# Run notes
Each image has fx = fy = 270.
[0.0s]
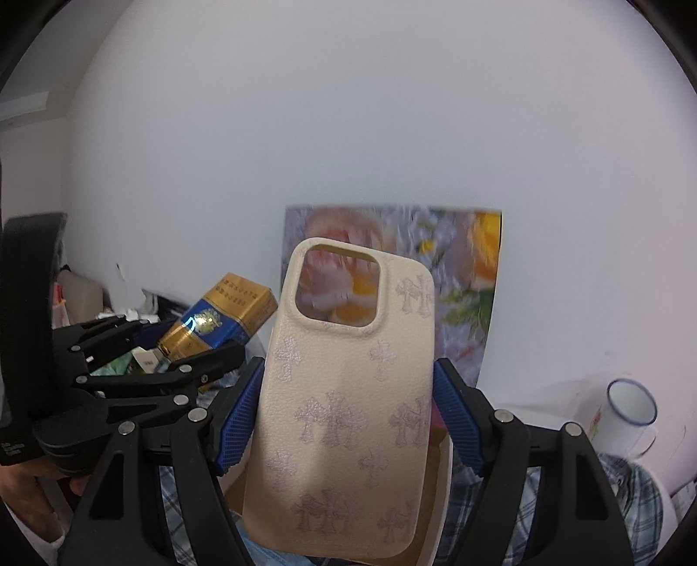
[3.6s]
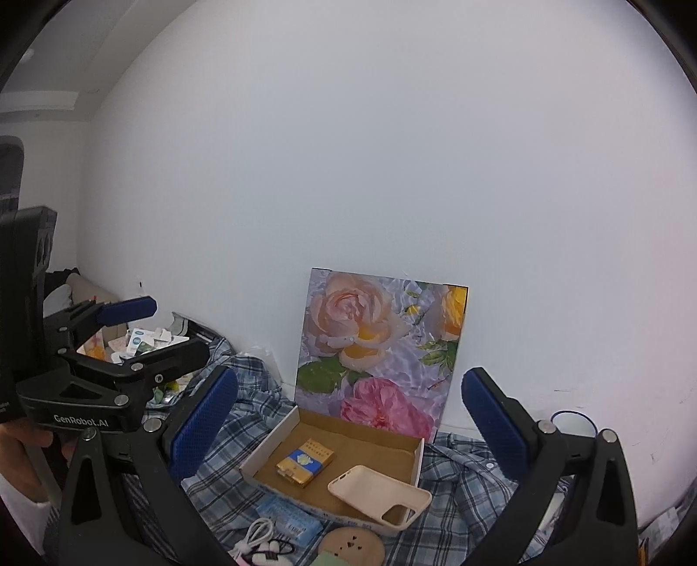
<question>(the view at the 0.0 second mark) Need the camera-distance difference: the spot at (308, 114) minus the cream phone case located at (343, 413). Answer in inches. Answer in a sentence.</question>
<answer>The gap is 8.9 inches.</answer>
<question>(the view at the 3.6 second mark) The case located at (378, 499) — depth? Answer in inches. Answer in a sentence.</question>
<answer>The camera is 11.0 inches from the case located at (378, 499).</answer>
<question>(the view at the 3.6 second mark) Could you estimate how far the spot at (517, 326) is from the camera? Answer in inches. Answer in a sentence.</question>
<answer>The depth is 15.7 inches.</answer>
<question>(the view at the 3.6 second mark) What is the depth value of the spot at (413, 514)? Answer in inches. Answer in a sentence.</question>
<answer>Its depth is about 9.5 inches.</answer>
